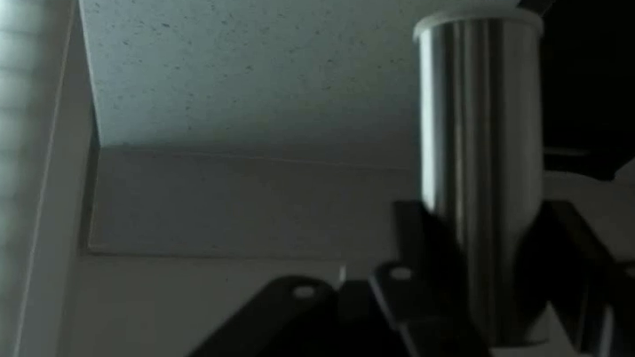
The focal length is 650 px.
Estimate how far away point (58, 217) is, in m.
0.596
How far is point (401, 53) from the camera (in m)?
0.528
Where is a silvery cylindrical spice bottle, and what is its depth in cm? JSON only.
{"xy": [482, 113], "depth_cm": 15.2}
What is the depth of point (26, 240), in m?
0.652
